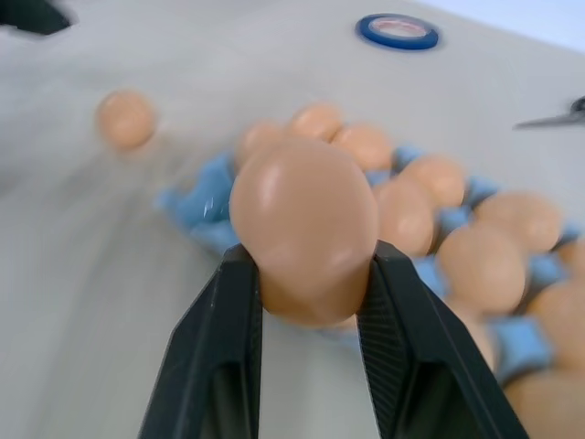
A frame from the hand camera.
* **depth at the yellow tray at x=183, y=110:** yellow tray not found
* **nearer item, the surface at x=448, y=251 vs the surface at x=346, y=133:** the surface at x=448, y=251
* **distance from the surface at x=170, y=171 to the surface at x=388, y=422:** 256 millimetres
